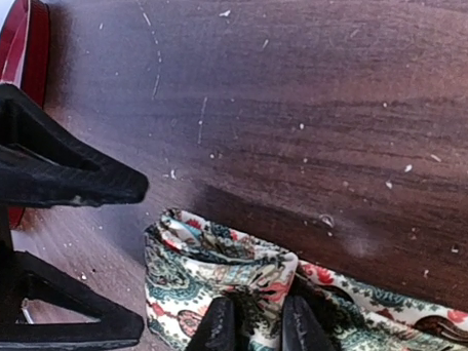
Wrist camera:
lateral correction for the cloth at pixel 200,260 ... Left
